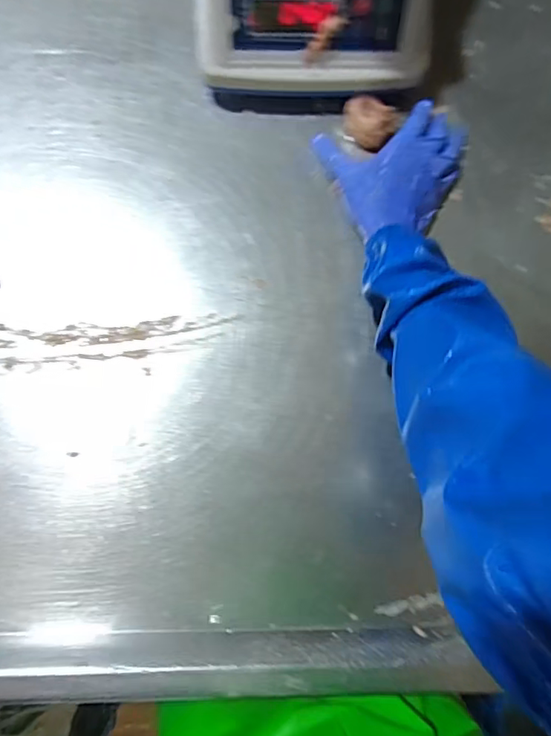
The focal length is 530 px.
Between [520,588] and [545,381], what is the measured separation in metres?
0.15

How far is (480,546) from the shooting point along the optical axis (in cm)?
25.6

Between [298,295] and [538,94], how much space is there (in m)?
0.34

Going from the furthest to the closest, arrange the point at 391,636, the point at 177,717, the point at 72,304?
the point at 177,717
the point at 72,304
the point at 391,636

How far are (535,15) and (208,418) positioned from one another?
1.898 ft

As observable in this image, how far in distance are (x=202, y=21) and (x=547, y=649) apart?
56.5cm

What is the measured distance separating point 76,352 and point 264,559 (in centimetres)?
26.9

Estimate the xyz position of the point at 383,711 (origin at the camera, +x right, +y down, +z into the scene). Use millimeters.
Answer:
(108, 342, 525)

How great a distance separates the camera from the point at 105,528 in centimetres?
49.5

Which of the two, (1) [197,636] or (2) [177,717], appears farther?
(2) [177,717]

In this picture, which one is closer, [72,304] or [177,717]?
[72,304]

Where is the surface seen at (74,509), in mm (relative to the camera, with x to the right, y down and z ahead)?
(-189, 133, 497)

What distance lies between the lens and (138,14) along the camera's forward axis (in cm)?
57.7

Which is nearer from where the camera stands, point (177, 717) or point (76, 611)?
point (76, 611)

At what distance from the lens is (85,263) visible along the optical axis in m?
0.54

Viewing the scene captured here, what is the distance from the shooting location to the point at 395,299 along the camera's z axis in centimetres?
42.7

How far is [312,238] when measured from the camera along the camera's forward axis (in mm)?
545

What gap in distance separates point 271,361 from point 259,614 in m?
0.23

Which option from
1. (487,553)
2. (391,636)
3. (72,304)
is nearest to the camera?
(487,553)

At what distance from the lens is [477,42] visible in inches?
23.06

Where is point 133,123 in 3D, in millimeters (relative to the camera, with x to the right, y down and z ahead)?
(-151, -259, 560)

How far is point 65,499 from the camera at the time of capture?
0.50 meters

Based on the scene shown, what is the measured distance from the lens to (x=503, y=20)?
23.34 inches
